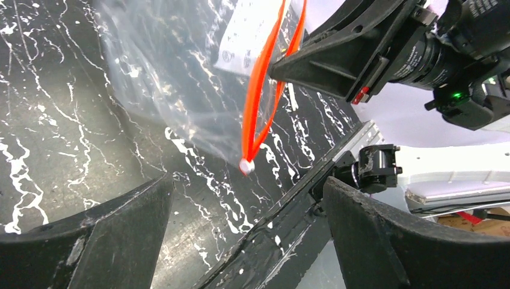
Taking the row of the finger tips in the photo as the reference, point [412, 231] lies below it.
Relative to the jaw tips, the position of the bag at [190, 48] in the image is higher.
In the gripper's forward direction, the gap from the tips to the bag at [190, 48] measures 0.37 meters.
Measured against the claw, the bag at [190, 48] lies left.
